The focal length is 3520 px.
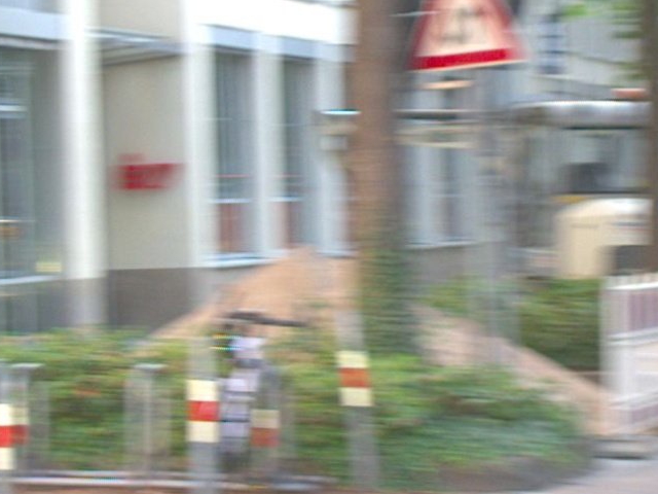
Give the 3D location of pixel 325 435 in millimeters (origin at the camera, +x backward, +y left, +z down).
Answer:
(-19508, 23, 1035)

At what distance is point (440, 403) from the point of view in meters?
19.6

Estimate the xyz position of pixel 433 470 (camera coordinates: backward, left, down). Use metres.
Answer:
(-19.28, -0.56, 1.21)

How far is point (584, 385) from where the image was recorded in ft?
80.7

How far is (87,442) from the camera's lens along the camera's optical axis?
20.0 metres

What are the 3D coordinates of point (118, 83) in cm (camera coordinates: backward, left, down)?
(-3462, 206, -160)

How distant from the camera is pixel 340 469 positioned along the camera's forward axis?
64.1 ft

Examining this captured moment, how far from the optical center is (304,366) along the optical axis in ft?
62.2

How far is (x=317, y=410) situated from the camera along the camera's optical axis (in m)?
19.4

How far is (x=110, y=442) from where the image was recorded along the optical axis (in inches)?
787

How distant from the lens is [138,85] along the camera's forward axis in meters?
38.6

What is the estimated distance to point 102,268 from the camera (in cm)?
3423
